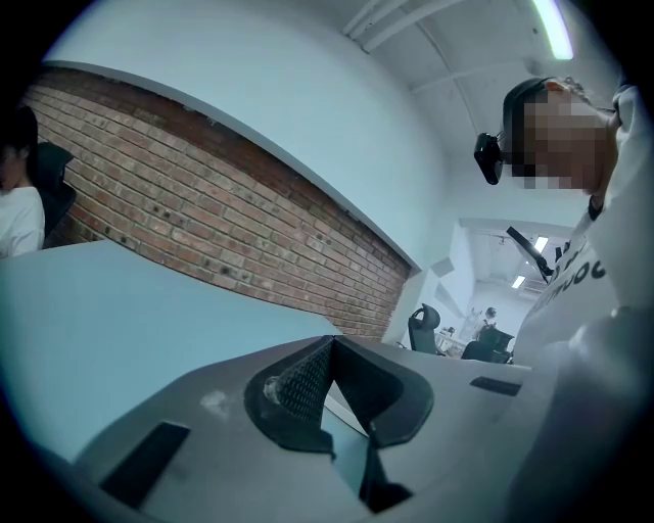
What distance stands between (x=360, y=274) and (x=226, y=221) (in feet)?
2.981

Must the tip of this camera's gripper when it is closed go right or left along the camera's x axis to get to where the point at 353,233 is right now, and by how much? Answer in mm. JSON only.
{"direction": "right", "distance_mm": 150}

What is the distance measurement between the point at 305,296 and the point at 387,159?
3.487 ft

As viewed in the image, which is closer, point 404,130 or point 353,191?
point 353,191

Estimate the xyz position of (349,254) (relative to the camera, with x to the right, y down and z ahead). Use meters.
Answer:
(0.138, -0.047, 1.046)

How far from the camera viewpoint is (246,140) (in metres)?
0.573

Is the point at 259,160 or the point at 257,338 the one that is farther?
the point at 259,160

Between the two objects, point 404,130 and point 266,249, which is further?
point 404,130

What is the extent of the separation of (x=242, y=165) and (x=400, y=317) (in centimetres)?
175.1

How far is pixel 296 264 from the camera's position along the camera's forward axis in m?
0.841

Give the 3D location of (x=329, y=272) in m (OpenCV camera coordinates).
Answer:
(-0.001, 0.067, 0.973)

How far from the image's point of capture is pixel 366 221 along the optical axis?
3.116 ft

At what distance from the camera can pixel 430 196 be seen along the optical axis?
4.378ft

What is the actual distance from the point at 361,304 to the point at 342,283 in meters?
0.295

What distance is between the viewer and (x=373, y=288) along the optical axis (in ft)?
4.108

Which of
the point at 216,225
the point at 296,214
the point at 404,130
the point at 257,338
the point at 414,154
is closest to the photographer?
the point at 257,338

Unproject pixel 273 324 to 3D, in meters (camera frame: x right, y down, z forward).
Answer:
(-0.223, 0.248, 0.567)

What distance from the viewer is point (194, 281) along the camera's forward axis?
0.541 metres

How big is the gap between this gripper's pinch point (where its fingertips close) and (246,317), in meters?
0.539

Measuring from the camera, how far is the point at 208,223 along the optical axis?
56.8cm

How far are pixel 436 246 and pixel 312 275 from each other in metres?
1.317

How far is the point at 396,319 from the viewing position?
4.850 feet

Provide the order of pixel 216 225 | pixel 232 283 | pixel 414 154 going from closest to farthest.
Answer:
pixel 216 225 → pixel 232 283 → pixel 414 154

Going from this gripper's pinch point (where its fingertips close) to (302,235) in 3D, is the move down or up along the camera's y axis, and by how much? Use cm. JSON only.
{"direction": "up", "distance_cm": 19.8}

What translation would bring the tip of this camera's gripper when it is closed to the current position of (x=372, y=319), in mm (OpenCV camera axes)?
(378, 469, 1215)

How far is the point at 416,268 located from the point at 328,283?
3.251 feet

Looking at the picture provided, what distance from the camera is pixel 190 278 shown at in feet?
1.787
